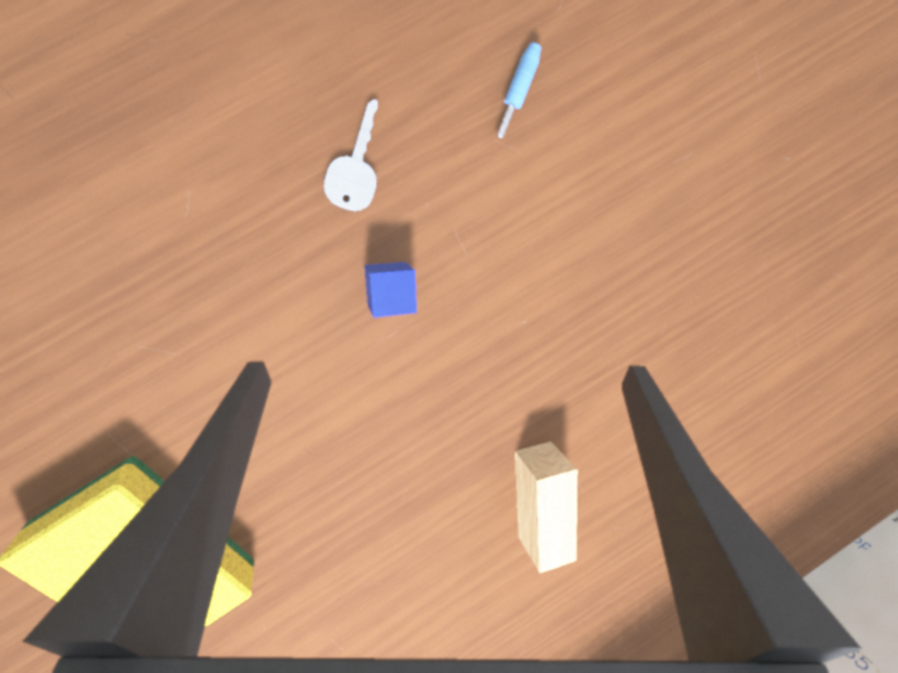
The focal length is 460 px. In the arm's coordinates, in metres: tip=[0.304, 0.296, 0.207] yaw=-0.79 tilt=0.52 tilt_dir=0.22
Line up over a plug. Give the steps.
Plug: at (519, 84)
Where the gripper would land: (378, 277)
Error right in the image: about 0.080 m
Error up in the image: about 0.095 m
Image right, in the arm's axes = (cos(yaw), sin(yaw)) = (cos(-0.79), sin(-0.79)) = (0.704, -0.710)
Image up, in the arm's axes = (-sin(yaw), cos(yaw)) = (0.710, 0.704)
Move = error right * image right + error up * image up = 0.080 * (0.704, -0.710) + 0.095 * (0.710, 0.704) = (0.124, 0.010) m
Target = tip + move = (0.304, 0.296) + (0.124, 0.010) = (0.428, 0.306) m
Length of the move = sqrt(0.124^2 + 0.010^2) = 0.124 m
Lined up already (within 0.02 m)? 0.124 >= 0.02, so no
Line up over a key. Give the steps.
Key: at (352, 171)
Where the gripper would land: (378, 277)
Error right in the image: about -0.007 m
Error up in the image: about 0.051 m
Image right, in the arm's axes = (cos(yaw), sin(yaw)) = (cos(-0.79), sin(-0.79)) = (0.704, -0.710)
Image up, in the arm's axes = (-sin(yaw), cos(yaw)) = (0.710, 0.704)
Move = error right * image right + error up * image up = -0.007 * (0.704, -0.710) + 0.051 * (0.710, 0.704) = (0.031, 0.041) m
Target = tip + move = (0.304, 0.296) + (0.031, 0.041) = (0.335, 0.337) m
Length of the move = sqrt(0.031^2 + 0.041^2) = 0.051 m
Lined up already (within 0.02 m)? 0.051 >= 0.02, so no
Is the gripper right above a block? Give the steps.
Block: at (390, 289)
Where the gripper would land: (378, 277)
Error right in the image: about 0.006 m
Error up in the image: about -0.006 m
Image right, in the arm's axes = (cos(yaw), sin(yaw)) = (cos(-0.79), sin(-0.79)) = (0.704, -0.710)
Image up, in the arm's axes = (-sin(yaw), cos(yaw)) = (0.710, 0.704)
Move = error right * image right + error up * image up = 0.006 * (0.704, -0.710) + (-0.006) * (0.710, 0.704) = (0.000, -0.008) m
Target = tip + move = (0.304, 0.296) + (0.000, -0.008) = (0.304, 0.288) m
Length of the move = sqrt(0.000^2 + (-0.008)^2) = 0.008 m
Lined up (within 0.02 m)? 0.008 < 0.02, so yes
